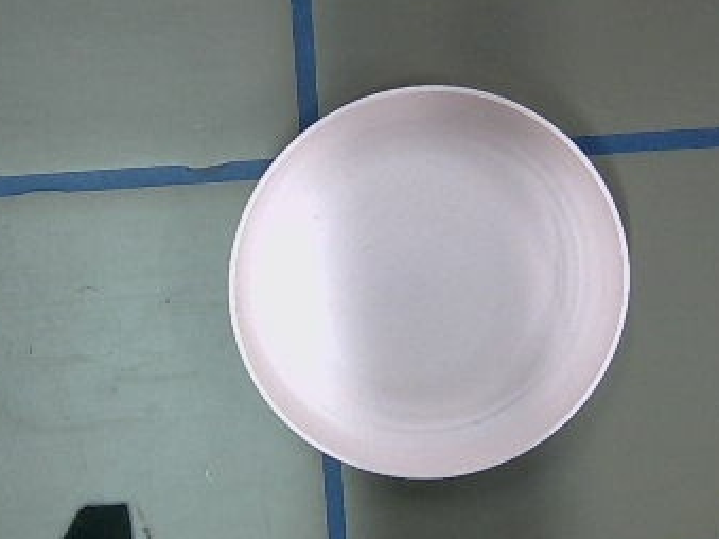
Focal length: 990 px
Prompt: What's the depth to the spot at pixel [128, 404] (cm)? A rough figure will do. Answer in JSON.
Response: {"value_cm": 51}

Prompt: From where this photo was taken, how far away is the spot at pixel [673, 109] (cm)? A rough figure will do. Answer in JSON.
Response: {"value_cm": 50}

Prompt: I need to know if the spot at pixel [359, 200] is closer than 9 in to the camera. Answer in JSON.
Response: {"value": false}

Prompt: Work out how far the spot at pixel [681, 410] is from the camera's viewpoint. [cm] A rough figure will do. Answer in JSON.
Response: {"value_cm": 53}

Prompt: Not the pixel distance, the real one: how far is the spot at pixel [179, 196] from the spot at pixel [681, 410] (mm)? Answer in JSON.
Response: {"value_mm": 287}

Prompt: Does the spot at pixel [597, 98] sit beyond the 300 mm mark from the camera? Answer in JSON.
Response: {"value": true}

